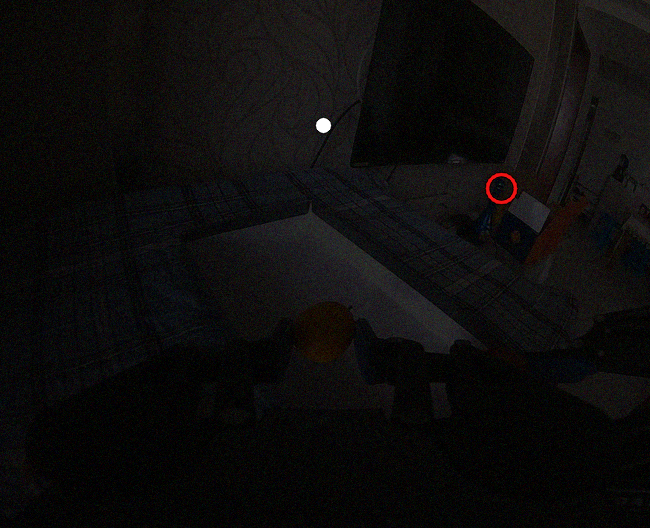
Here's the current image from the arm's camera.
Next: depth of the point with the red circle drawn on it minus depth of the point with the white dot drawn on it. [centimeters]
Depth difference is 42.0cm.
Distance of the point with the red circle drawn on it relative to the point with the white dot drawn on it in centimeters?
Roughly 86.0cm.
